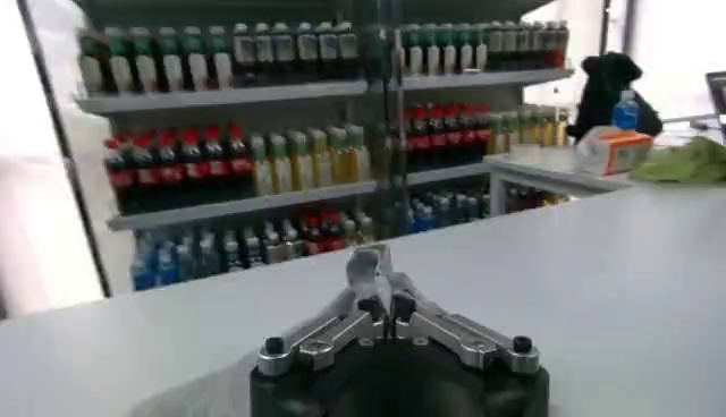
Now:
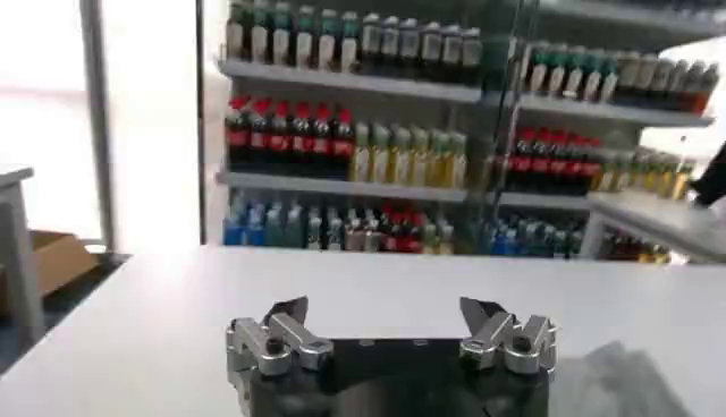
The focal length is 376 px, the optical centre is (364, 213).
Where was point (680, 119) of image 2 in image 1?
[547, 74]
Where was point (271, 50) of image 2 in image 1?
[138, 79]
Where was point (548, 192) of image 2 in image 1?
[451, 163]
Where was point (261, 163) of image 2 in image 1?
[157, 200]
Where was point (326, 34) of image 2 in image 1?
[194, 53]
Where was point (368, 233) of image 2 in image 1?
[288, 244]
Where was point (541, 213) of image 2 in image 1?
[449, 185]
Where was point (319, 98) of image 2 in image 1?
[208, 118]
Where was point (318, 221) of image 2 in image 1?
[234, 244]
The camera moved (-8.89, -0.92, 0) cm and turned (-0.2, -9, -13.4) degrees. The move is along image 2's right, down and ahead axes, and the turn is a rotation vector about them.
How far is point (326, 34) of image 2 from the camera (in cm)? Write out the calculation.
Same point in image 1: (194, 53)
Lens distortion: small
Without the rotation = (194, 53) rotated by (0.2, 9, 13.4) degrees = (299, 32)
Parallax in x = 299 − 326 = -27 px
Pixels from centre = 299 − 364 = -65 px
Depth = (focal length × move right − pixels from centre × move ahead) / parallax = (376 × (-8.89) − (-65) × 0) / (-27) = (-3342.64 − 0) / (-27) = -3342.64 / (-27) = 123.8 cm
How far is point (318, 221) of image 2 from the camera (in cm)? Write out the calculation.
Same point in image 1: (234, 244)
Lens distortion: small
Without the rotation = (234, 244) rotated by (0.2, 9, 13.4) degrees = (293, 218)
Parallax in x = 293 − 318 = -25 px
Pixels from centre = 293 − 364 = -71 px
Depth = (focal length × move right − pixels from centre × move ahead) / parallax = (376 × (-8.89) − (-71) × 0) / (-25) = (-3342.64 − 0) / (-25) = -3342.64 / (-25) = 133.7 cm
